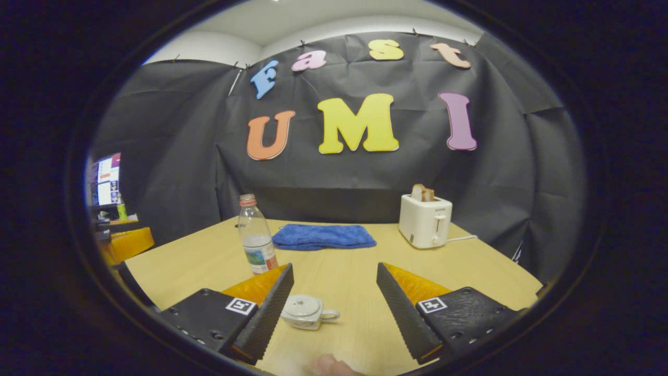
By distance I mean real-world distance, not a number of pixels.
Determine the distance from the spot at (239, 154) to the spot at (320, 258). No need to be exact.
Around 81 cm.
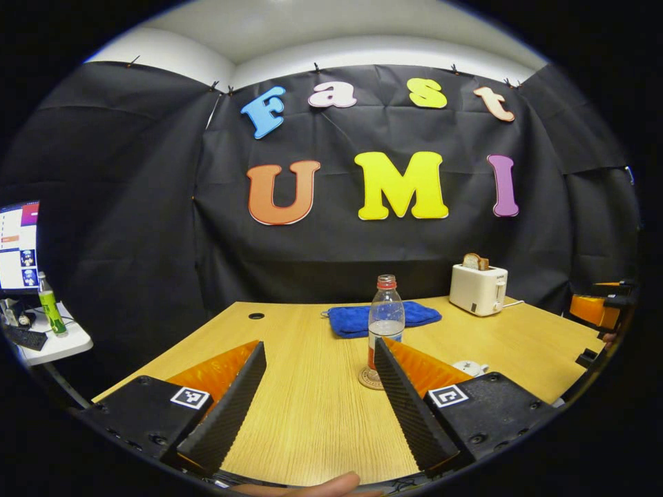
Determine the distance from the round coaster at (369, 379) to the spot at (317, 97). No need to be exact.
Around 118 cm.
